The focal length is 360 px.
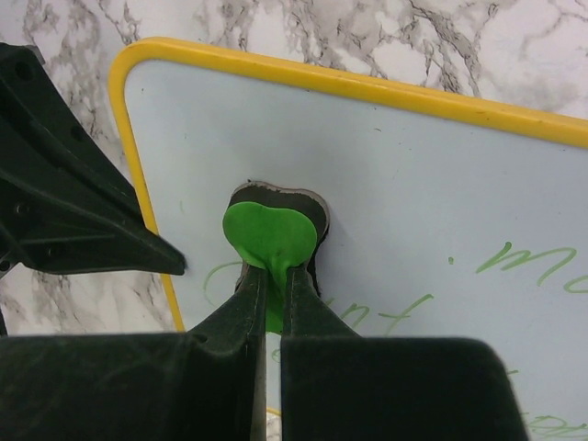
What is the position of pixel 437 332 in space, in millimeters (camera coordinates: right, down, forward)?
(66, 52, 169)

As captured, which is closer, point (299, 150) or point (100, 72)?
point (299, 150)

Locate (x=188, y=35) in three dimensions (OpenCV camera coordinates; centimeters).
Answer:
(-10.8, -18.7, 35.8)

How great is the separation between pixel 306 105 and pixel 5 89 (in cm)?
13.3

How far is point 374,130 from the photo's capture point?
11.5 centimetres

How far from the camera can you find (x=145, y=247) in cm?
18.0

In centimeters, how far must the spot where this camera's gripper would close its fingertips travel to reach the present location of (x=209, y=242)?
4.6

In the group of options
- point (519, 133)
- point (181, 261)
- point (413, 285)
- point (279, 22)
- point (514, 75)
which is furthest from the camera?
point (279, 22)

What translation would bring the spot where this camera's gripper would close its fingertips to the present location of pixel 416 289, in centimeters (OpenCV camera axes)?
(5.8, 1.0, 0.7)

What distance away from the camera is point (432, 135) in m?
0.11

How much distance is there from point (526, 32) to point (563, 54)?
0.119 ft

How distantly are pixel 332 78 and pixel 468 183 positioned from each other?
0.185 ft

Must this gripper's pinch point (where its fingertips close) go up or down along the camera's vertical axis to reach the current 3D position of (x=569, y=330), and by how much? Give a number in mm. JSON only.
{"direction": "down", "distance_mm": 25}

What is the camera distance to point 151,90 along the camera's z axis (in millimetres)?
129

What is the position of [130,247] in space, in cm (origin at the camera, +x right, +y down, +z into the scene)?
(-8.4, 1.3, 18.1)

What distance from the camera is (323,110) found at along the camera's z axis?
11.6cm

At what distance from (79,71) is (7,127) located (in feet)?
0.88

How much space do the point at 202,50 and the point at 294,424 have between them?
11.5 cm

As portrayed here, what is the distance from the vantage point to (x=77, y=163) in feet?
0.56

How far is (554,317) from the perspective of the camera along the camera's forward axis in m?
0.14

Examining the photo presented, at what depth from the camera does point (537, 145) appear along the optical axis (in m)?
0.11

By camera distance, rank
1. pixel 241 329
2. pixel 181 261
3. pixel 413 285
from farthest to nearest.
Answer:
pixel 181 261 → pixel 413 285 → pixel 241 329

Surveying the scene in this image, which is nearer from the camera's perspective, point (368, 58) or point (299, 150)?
point (299, 150)

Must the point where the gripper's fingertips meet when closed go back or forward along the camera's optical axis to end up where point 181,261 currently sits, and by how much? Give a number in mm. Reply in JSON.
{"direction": "forward", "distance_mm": 39}

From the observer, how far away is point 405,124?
4.41 inches

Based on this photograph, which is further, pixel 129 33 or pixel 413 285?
pixel 129 33

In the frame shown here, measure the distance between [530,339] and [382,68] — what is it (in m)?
0.26
